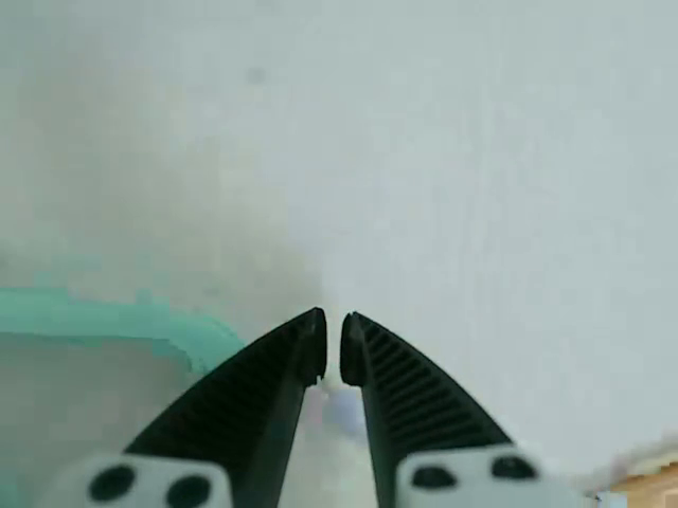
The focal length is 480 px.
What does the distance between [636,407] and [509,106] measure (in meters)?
0.11

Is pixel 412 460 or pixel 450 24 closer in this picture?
pixel 412 460

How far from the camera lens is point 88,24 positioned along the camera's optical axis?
6.22 inches

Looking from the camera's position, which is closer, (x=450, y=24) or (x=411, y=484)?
(x=411, y=484)

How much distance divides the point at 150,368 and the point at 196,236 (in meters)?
0.04

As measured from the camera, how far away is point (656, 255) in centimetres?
15.9

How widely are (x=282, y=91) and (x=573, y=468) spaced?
0.509 ft

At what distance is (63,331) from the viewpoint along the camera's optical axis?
14.8 cm

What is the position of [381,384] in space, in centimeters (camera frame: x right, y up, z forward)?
(0.7, -2.9, 10.5)

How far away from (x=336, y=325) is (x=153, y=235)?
0.07 meters

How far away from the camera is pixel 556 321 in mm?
157

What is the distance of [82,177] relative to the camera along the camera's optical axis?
15.4 centimetres

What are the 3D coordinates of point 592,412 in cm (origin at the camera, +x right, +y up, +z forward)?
(7.8, -5.1, 15.6)

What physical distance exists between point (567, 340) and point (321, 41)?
0.13m

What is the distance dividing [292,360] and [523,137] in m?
0.11

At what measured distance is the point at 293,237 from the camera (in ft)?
0.51

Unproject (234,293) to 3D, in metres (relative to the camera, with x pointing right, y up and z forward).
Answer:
(-0.037, -0.013, 0.153)

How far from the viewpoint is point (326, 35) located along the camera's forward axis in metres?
0.16

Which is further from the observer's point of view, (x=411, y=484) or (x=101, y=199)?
(x=101, y=199)

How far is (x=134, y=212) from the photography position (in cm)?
15.4

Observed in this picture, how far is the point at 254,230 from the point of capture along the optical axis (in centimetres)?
15.5
